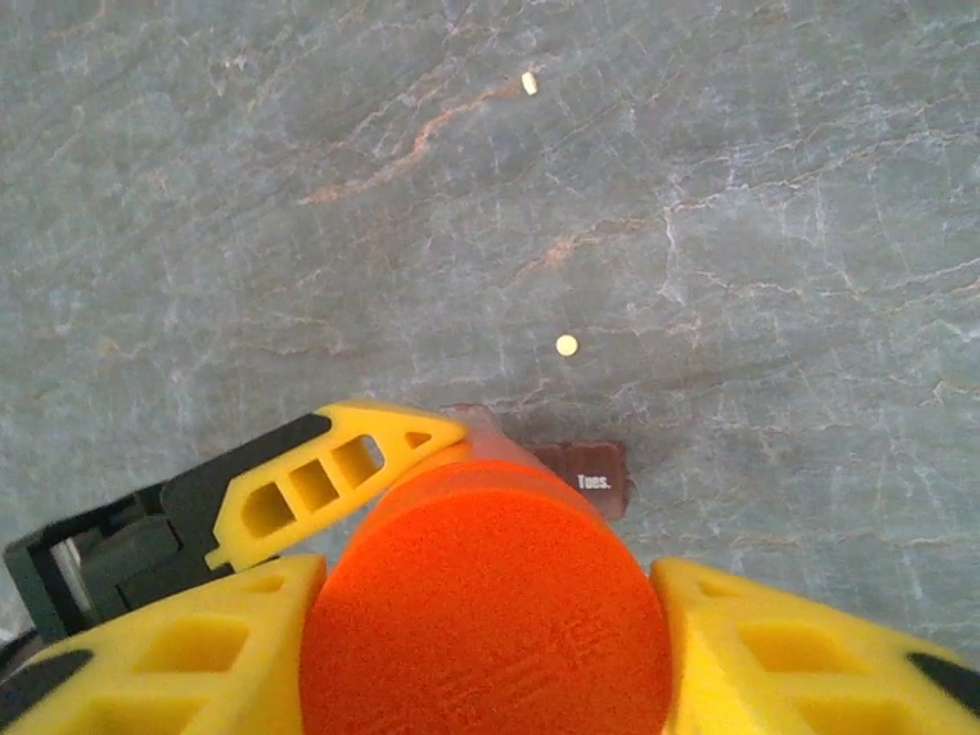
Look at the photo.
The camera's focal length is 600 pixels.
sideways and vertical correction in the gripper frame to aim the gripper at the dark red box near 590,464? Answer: Right: 48 millimeters and down: 108 millimeters.
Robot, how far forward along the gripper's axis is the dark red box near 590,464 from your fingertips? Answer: 183 millimeters.
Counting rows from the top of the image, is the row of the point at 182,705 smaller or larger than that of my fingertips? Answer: Larger.
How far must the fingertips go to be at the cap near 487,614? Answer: 16 millimeters.
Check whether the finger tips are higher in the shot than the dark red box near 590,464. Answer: No.
